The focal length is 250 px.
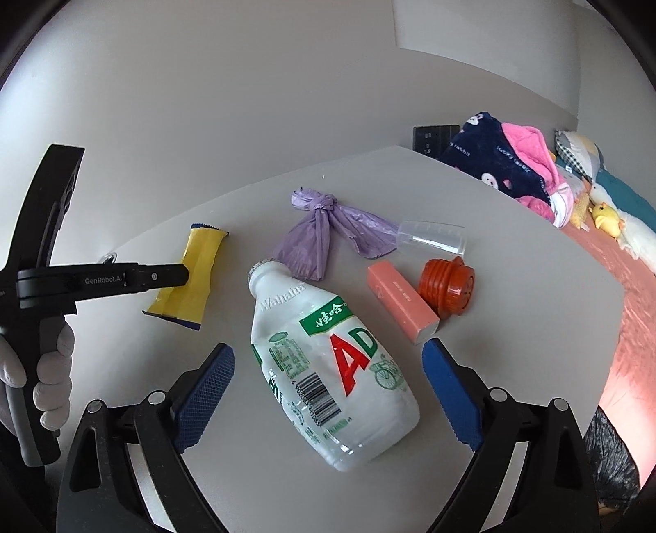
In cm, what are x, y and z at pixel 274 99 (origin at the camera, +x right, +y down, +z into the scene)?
(-8.0, -26.5, 30.3)

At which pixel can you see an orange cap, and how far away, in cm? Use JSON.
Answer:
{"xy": [449, 287], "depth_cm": 15.0}

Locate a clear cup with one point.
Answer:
(434,238)

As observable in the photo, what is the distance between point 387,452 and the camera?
11.4cm

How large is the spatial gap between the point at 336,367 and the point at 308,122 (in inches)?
14.91

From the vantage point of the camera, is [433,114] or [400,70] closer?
[400,70]

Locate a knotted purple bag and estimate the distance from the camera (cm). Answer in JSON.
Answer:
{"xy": [324, 233], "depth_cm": 23.6}

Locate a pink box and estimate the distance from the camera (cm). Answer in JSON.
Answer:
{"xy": [401, 303], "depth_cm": 16.4}

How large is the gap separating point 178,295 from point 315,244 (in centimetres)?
12.9

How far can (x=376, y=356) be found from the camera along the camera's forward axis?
0.121 meters

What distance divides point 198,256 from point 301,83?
0.303 m

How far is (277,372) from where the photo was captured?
123 mm

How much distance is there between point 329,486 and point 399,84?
0.573 metres

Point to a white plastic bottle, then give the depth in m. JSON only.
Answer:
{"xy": [328, 353], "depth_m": 0.127}

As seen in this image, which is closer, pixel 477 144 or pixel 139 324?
pixel 139 324

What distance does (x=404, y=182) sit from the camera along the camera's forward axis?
1.092 feet

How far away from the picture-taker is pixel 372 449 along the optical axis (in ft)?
0.309

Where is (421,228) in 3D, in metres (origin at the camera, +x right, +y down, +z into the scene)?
(0.078, -0.039, 0.198)

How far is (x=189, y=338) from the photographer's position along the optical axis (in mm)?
180

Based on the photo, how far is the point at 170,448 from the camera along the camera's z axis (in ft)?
0.150

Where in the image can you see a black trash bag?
(610,450)

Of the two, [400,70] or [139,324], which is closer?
[139,324]

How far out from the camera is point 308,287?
0.158 m
